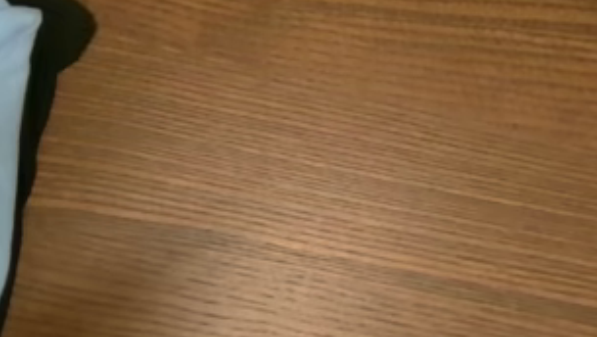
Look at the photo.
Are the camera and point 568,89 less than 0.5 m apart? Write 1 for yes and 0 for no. 1
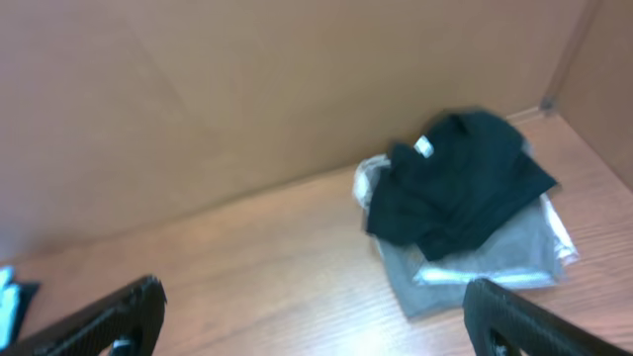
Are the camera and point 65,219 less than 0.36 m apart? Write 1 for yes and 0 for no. 0
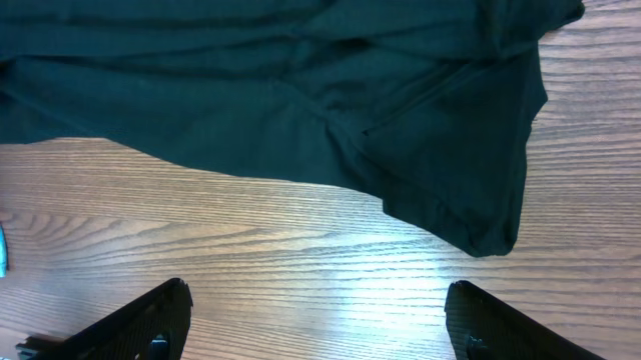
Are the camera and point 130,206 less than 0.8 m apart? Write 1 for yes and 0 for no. 1
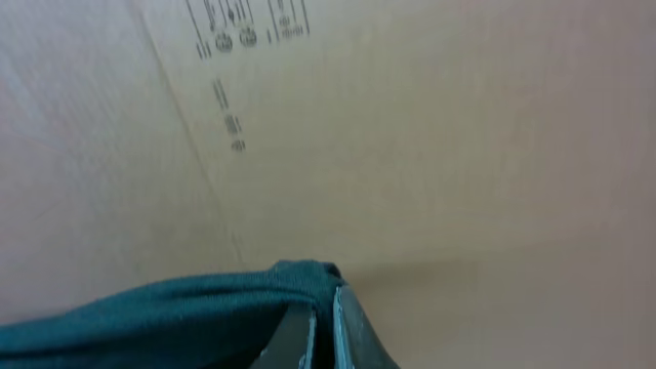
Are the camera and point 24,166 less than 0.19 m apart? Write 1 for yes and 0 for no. 0
